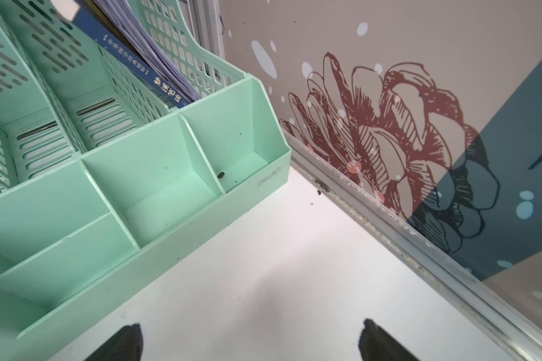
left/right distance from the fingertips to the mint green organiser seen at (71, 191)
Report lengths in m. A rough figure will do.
It's 0.13 metres left.
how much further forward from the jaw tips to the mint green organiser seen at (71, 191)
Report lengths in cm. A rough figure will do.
I'd say 10 centimetres.
